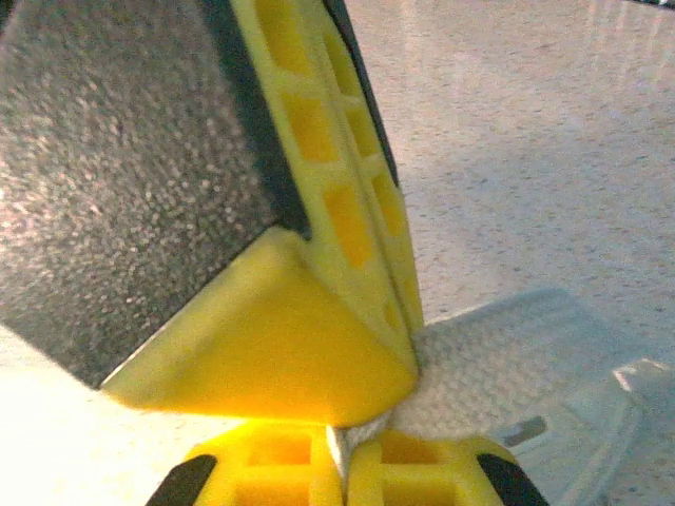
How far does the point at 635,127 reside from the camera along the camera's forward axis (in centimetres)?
29.5

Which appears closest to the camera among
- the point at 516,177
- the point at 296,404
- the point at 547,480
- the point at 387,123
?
the point at 296,404

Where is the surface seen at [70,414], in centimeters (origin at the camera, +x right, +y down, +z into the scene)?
(-17.0, 10.0, 25.9)

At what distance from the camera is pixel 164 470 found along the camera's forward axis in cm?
22.2

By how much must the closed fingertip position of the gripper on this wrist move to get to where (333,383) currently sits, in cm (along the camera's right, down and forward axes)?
(-0.2, -1.8, -4.0)

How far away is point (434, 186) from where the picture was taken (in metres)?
0.307

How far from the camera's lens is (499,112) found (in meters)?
0.342

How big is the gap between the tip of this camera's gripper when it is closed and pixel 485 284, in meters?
0.177

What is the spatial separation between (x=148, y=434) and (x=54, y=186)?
9.43 inches

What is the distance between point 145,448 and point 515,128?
34.0cm

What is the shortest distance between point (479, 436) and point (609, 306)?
0.642ft

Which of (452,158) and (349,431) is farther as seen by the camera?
(452,158)

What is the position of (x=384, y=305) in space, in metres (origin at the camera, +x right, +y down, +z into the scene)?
(0.006, 0.006, 0.054)

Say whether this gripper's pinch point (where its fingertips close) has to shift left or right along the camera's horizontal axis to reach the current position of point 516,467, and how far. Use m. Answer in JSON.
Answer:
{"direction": "right", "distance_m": 0.025}

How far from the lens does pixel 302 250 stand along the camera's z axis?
3.8 centimetres

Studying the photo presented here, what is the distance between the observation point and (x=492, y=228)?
27.0 centimetres

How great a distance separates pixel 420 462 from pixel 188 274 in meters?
0.052

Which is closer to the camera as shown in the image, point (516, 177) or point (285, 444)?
point (285, 444)

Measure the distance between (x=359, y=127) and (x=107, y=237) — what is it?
0.044m

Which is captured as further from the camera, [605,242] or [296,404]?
[605,242]

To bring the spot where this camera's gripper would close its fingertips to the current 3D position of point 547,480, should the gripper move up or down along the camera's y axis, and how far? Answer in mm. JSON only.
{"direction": "down", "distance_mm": 43}

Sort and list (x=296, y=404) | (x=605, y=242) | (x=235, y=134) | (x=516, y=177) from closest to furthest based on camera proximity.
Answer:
(x=235, y=134) < (x=296, y=404) < (x=605, y=242) < (x=516, y=177)

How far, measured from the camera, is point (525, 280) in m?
0.241

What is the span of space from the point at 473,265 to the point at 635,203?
10.9cm

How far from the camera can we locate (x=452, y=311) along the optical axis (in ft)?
0.790

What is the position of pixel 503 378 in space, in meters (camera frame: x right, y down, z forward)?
(0.024, 0.018, 0.060)

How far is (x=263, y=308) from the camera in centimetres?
4.0
